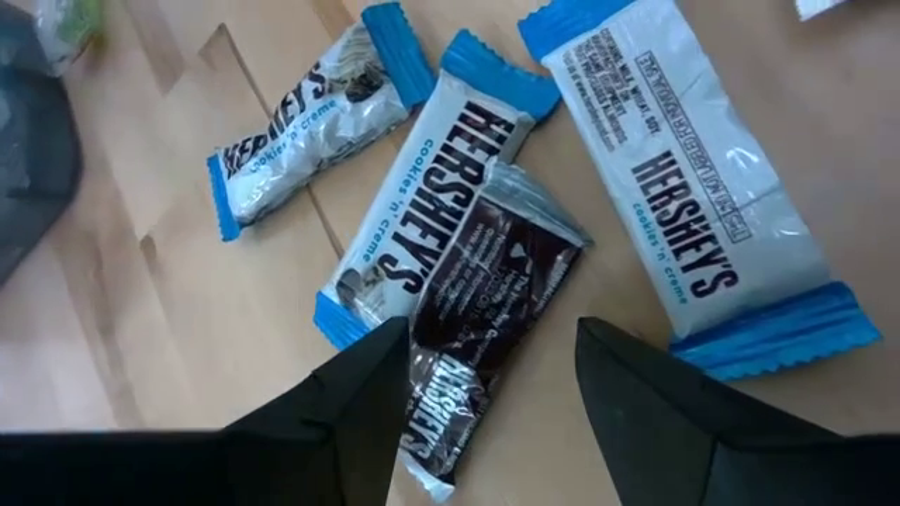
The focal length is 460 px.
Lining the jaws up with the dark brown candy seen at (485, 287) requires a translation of 0 cm to the left and 1 cm up.
